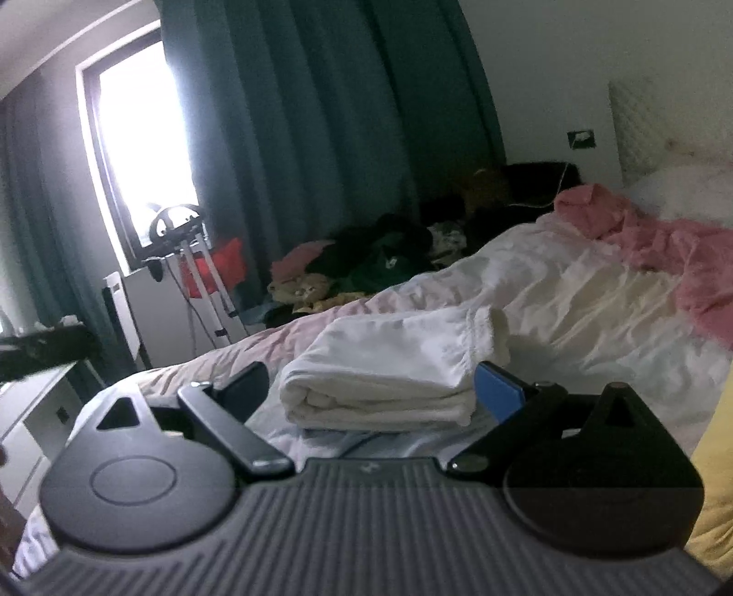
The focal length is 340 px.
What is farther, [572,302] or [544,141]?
[544,141]

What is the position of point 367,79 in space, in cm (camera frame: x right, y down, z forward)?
(-3.0, -112.4, 158.5)

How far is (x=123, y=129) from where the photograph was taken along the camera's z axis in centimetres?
146.4

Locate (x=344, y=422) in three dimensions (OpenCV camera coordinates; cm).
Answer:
(-4.0, 18.6, 44.9)

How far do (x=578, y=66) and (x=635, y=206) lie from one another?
81.6cm

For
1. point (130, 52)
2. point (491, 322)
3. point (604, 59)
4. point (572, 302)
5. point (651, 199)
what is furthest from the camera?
point (130, 52)

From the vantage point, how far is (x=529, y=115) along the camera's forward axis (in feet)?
4.973

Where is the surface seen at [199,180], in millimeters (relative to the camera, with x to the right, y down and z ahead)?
(-885, -550, 1512)

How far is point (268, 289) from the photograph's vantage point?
5.354ft

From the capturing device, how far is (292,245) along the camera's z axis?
173.7 cm

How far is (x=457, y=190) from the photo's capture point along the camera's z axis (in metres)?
1.792

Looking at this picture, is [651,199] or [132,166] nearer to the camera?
[651,199]

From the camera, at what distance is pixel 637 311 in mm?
468

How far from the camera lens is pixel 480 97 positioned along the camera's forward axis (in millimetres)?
1720

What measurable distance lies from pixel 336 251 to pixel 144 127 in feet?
4.599

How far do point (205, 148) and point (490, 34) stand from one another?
1679mm

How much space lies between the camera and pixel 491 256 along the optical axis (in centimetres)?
84.0

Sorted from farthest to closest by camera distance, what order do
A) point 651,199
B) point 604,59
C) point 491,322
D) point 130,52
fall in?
point 130,52, point 604,59, point 651,199, point 491,322

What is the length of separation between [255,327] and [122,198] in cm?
119.9

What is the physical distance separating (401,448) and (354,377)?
11.8cm

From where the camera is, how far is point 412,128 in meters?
1.709

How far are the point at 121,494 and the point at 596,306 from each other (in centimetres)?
66.9
